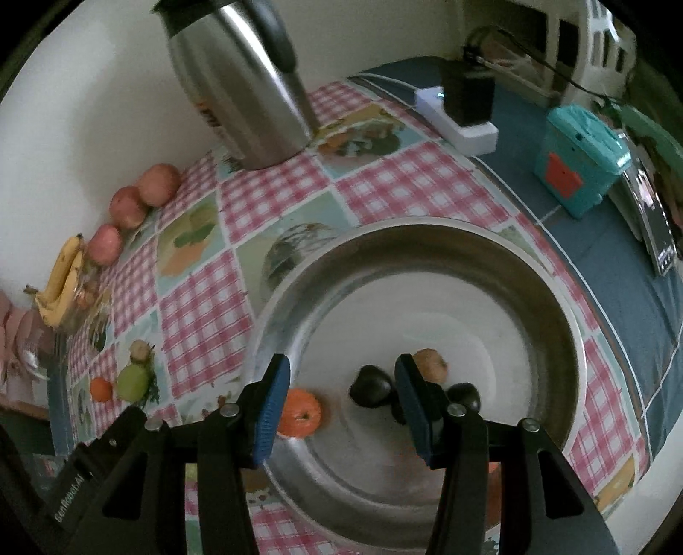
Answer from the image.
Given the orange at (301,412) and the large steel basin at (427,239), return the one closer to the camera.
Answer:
the orange
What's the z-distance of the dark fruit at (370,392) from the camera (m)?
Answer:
0.154 m
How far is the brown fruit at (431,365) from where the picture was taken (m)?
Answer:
0.146 m
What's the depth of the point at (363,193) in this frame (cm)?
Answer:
23.3 cm
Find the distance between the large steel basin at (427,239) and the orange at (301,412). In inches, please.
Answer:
5.7 in
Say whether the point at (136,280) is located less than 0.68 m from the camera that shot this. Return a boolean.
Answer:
true
